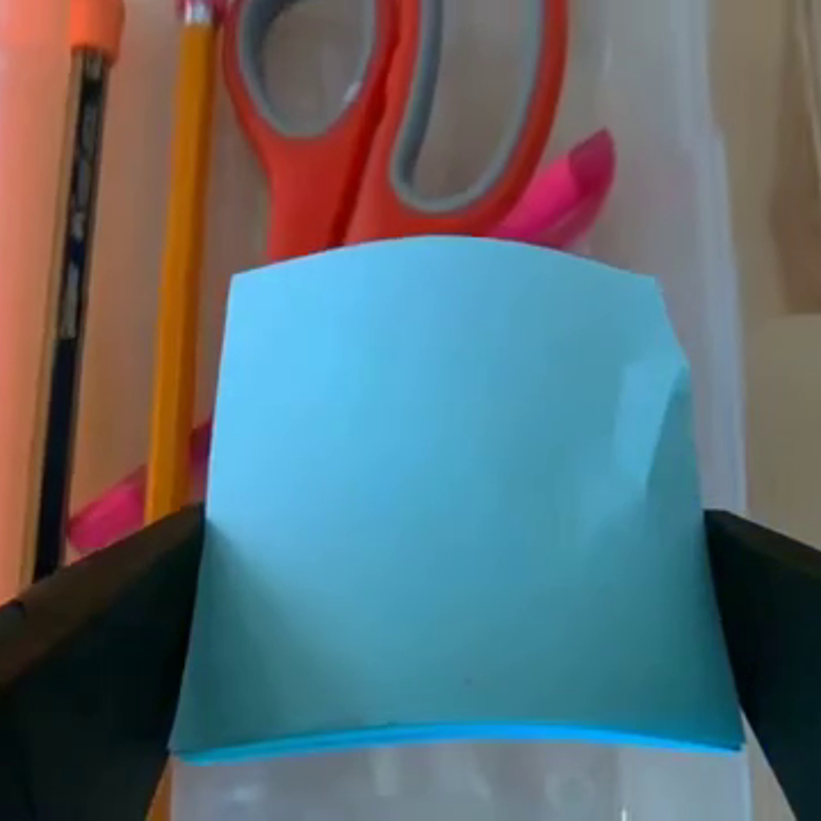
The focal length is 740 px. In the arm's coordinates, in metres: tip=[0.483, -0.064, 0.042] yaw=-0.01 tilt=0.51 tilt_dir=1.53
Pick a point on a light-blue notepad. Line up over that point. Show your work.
Light-blue notepad: at (457, 594)
Spot straight below the gripper: (472, 546)
Error right in the picture ≈ -0.005 m
Error up in the picture ≈ -0.005 m
Picture right, in the arm's axes = (cos(yaw), sin(yaw)) = (cos(-0.01), sin(-0.01)) = (1.000, -0.010)
Picture up, in the arm's axes = (-sin(yaw), cos(yaw)) = (0.010, 1.000)
Move = error right × picture right + error up × picture up = -0.005 × (1.000, -0.010) + (-0.005) × (0.010, 1.000) = (-0.005, -0.005) m
New position = tip + move = (0.483, -0.064) + (-0.005, -0.005) = (0.478, -0.069) m
Length of the move = √((-0.005)² + (-0.005)²) = 0.007 m
Lined up to begin with (within 0.02 m)? 0.007 < 0.02, so yes
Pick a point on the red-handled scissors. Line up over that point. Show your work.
Red-handled scissors: at (340, 163)
Spot straight below the gripper: (472, 546)
Error right in the picture ≈ -0.023 m
Error up in the picture ≈ 0.075 m
Picture right, in the arm's axes = (cos(yaw), sin(yaw)) = (cos(-0.01), sin(-0.01)) = (1.000, -0.010)
Picture up, in the arm's axes = (-sin(yaw), cos(yaw)) = (0.010, 1.000)
Move = error right × picture right + error up × picture up = -0.023 × (1.000, -0.010) + 0.075 × (0.010, 1.000) = (-0.022, 0.075) m
New position = tip + move = (0.483, -0.064) + (-0.022, 0.075) = (0.461, 0.011) m
Length of the move = √((-0.022)² + 0.075²) = 0.078 m
Lined up to begin with (within 0.02 m)? 0.078 ≥ 0.02, so no
